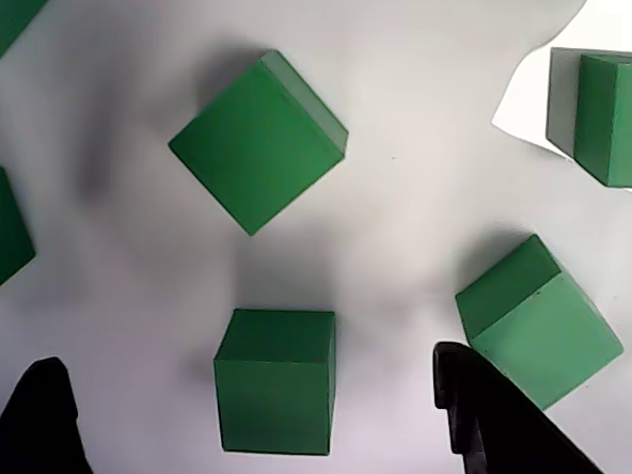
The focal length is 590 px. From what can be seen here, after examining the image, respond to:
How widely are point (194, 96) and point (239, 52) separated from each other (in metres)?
0.013

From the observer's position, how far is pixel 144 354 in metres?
0.131

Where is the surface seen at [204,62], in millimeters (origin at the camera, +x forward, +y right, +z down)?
(106, -22, -33)

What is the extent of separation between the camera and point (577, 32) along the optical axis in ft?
0.319

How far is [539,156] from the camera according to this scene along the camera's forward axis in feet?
0.352

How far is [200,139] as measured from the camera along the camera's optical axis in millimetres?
93

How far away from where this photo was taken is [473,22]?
99mm

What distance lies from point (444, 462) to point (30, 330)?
11.1 cm

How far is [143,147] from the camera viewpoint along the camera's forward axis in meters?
0.115

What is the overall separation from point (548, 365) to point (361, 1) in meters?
0.078

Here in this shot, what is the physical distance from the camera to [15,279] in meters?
0.128

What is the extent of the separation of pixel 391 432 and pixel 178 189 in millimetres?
74

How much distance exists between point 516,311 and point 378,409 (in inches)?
1.75

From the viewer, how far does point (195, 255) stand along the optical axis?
12.2cm

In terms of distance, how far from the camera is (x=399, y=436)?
132 millimetres

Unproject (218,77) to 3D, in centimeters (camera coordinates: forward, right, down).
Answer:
(10.7, -1.9, -3.0)

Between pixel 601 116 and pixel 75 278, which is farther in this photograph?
pixel 75 278

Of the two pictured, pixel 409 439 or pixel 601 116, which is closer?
pixel 601 116

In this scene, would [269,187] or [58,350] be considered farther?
[58,350]

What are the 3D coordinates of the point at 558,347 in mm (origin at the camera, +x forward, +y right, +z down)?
(103, 46, 21)

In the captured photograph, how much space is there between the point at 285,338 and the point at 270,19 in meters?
0.061
